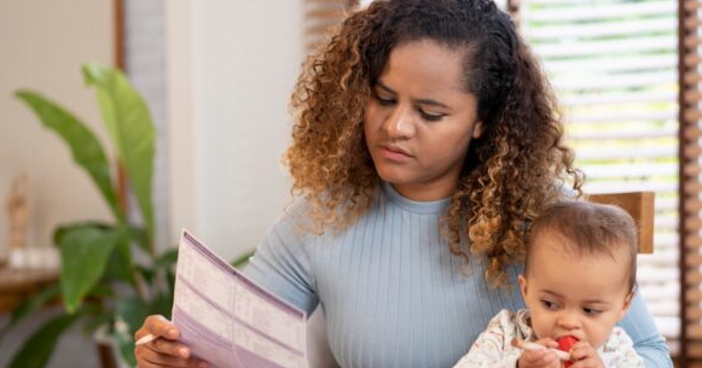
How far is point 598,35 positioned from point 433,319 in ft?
5.91

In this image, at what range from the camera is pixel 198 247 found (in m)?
1.35

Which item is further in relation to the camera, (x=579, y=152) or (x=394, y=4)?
(x=579, y=152)

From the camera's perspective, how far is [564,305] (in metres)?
1.54

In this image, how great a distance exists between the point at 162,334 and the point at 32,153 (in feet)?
8.73

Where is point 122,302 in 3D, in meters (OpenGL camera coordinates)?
(-0.71, -0.37, -3.32)

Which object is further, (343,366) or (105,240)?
(105,240)

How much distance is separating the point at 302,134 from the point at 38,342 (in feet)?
6.57

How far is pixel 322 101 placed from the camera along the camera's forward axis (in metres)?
1.95

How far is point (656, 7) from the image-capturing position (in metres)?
3.23

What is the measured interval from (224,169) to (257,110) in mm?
241

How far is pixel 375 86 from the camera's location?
1.81 m

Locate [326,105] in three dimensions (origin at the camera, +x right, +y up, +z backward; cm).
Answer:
(-4, 14, -193)

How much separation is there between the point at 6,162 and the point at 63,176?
24 centimetres

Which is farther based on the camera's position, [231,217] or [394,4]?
[231,217]

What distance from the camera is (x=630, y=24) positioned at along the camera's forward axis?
3.28 m

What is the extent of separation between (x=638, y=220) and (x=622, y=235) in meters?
0.25

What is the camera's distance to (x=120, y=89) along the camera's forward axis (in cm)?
336

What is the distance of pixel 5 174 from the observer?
3958 millimetres

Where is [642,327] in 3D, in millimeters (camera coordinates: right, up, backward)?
(473, -234, -1718)

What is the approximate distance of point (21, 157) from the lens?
3941 millimetres
